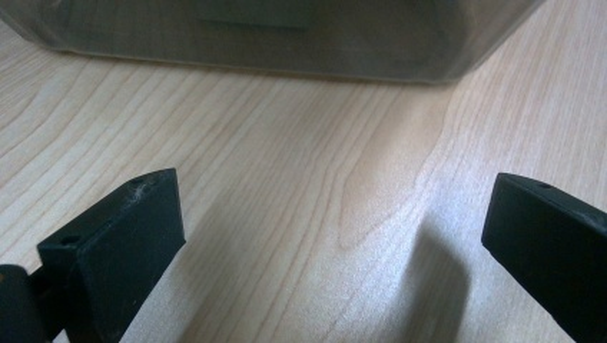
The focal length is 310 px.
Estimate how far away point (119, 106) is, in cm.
12.1
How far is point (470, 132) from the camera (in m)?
0.124
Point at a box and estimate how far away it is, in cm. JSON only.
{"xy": [287, 35], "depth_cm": 11.6}
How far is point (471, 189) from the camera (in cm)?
11.4
